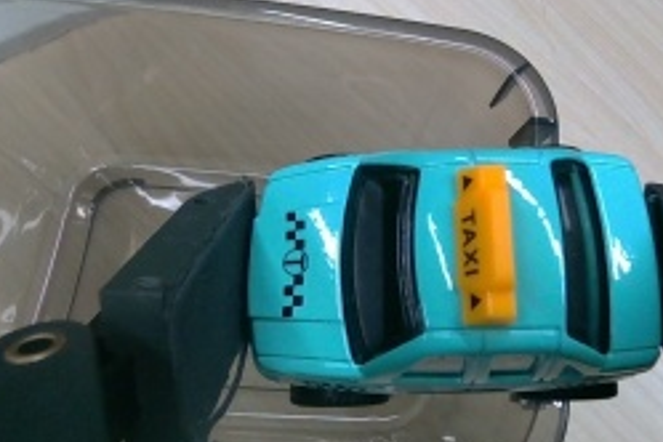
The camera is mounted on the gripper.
est. length of the toy taxi:
5.8 centimeters
the toy taxi width (real):
3.4 centimeters
the toy taxi depth from viewpoint:
7.8 centimeters
